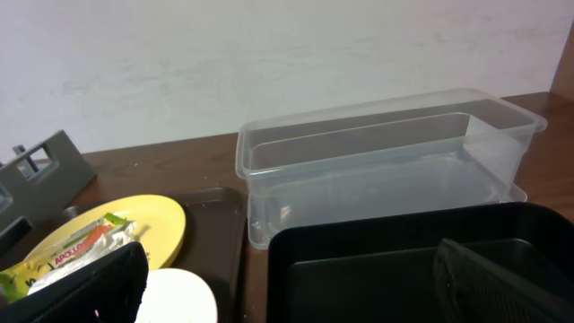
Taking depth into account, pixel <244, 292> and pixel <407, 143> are 11.6 in apart.
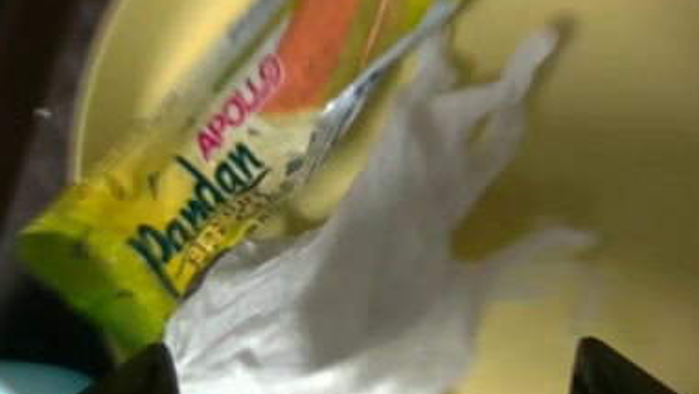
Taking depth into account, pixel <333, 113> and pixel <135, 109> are 2.4 in apart.
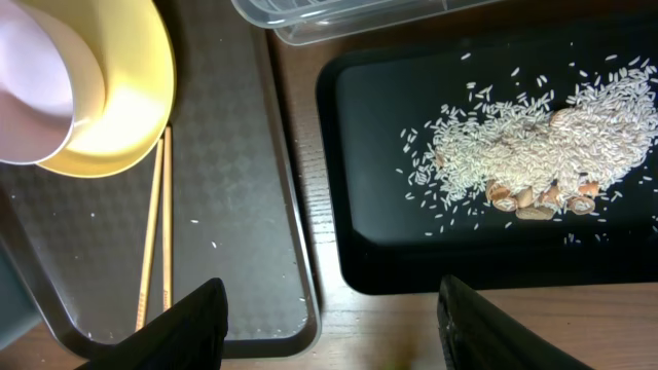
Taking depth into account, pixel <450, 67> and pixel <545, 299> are 9.1 in apart.
